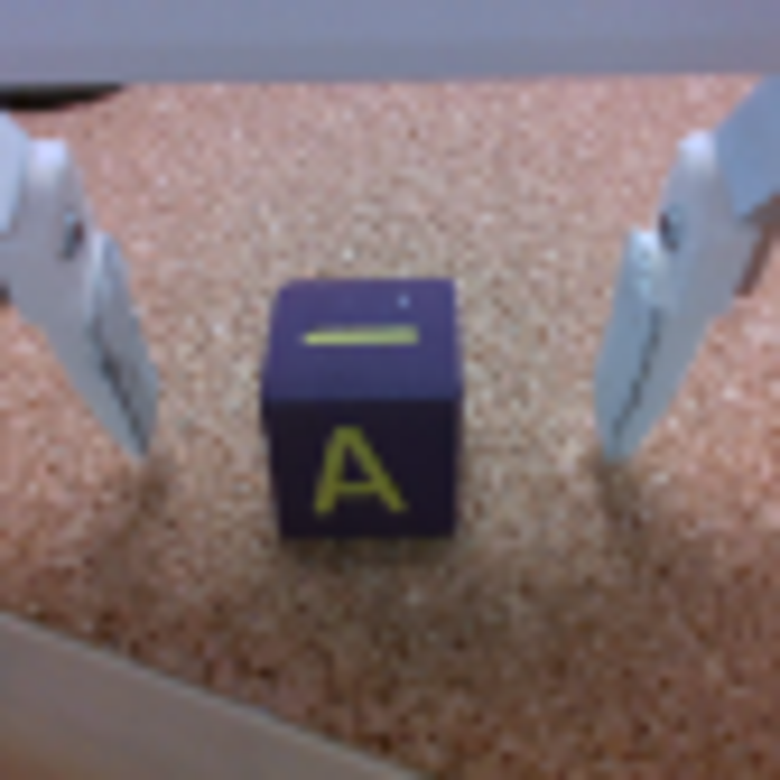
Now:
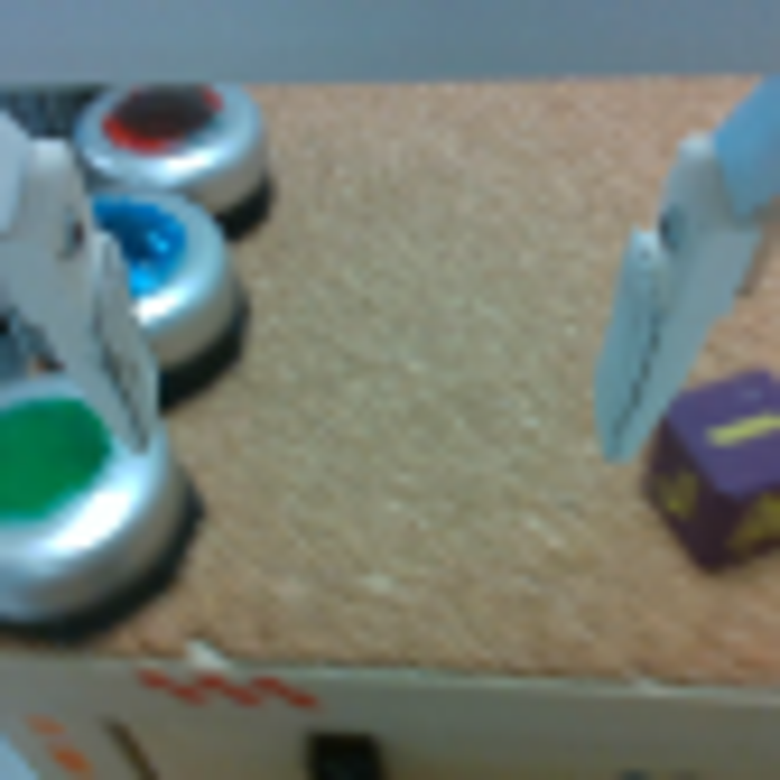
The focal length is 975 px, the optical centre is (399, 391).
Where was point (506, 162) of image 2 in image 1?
[408, 87]
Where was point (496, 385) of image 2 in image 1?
[214, 286]
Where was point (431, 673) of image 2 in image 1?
out of view
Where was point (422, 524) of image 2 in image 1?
[2, 403]
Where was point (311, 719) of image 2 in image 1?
out of view
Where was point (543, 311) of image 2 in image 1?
[331, 227]
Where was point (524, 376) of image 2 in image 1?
[254, 284]
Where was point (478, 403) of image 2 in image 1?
[177, 299]
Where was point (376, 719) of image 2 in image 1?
out of view
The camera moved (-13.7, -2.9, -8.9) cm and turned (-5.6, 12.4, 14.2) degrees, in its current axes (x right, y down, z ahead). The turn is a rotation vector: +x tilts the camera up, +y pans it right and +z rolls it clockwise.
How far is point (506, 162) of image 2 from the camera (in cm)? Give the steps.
In image 1: (408, 87)
Lens distortion: small
Without the rotation = (408, 87) rotated by (5.6, -12.4, -14.2) degrees = (99, 3)
Parallax in x = 99 - 506 = -407 px
Pixels from centre = 99 - 399 = -300 px
Depth = (focal length · move right - pixels from centre · move ahead) / parallax = (975 · (-13.7) - (-300) · (-8.9)) / (-407) = (-13357.5 - 2670) / (-407) = -16027.5 / (-407) = 39.4 cm
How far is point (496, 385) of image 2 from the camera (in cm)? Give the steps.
In image 1: (214, 286)
Lens distortion: small
Without the rotation = (214, 286) rotated by (5.6, -12.4, -14.2) degrees = (-55, 259)
Parallax in x = -55 - 496 = -551 px
Pixels from centre = -55 - 399 = -454 px
Depth = (focal length · move right - pixels from centre · move ahead) / parallax = (975 · (-13.7) - (-454) · (-8.9)) / (-551) = (-13357.5 - 4040.6) / (-551) = -17398.1 / (-551) = 31.6 cm
